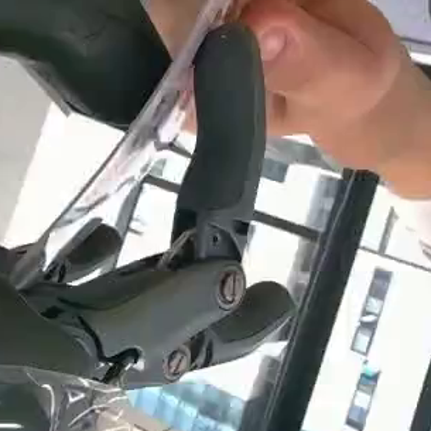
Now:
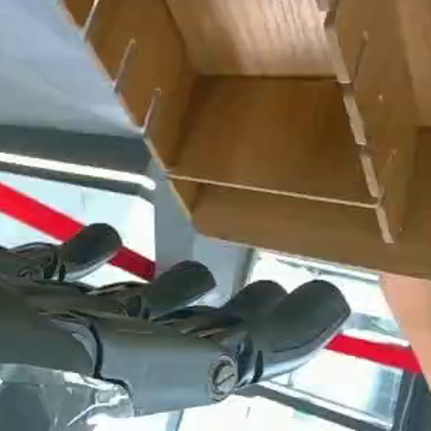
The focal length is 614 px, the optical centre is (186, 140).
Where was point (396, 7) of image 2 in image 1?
out of view
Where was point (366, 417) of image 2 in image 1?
[303, 221]
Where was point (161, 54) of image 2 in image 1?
out of view
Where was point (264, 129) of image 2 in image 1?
out of view
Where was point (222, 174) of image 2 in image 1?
out of view
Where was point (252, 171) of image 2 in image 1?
out of view
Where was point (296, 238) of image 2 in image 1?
out of view
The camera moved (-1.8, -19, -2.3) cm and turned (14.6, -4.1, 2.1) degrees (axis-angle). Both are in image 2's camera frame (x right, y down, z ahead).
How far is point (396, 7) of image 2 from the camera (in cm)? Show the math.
In image 1: out of view, so can't triangulate
Depth by eye: about 21.4 cm
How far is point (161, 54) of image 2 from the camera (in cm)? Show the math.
In image 1: out of view, so can't triangulate
Depth by eye: about 27.1 cm
